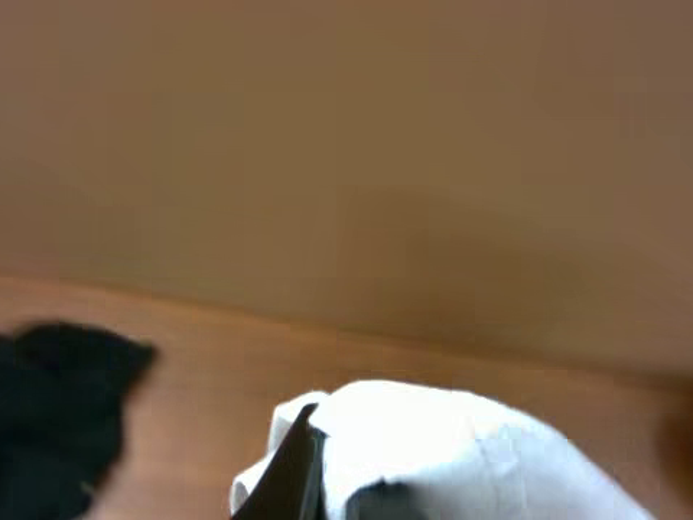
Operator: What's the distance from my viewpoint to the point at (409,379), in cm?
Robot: about 56.8 cm
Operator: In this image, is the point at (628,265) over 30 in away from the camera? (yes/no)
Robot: no
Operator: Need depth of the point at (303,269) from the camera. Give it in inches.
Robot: about 19.4 in
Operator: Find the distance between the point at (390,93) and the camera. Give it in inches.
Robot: about 12.4 in
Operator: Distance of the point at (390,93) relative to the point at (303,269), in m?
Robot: about 0.228 m
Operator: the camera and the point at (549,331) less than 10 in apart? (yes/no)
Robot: no
